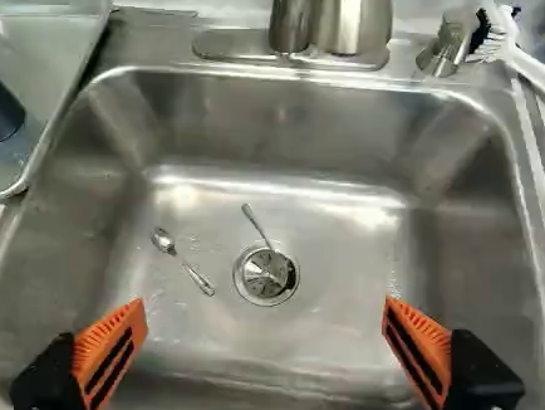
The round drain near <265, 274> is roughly 109 mm across.
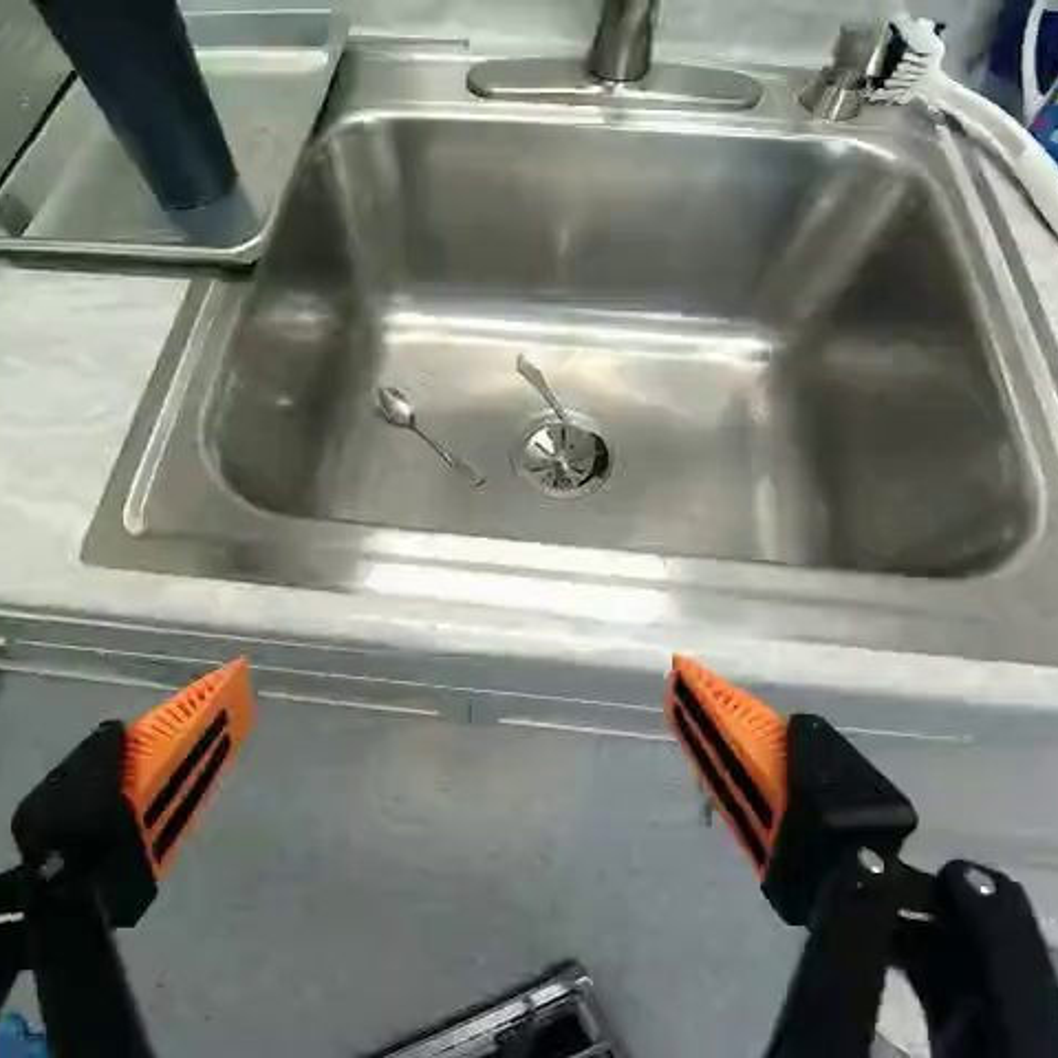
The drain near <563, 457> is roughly 102 mm across.
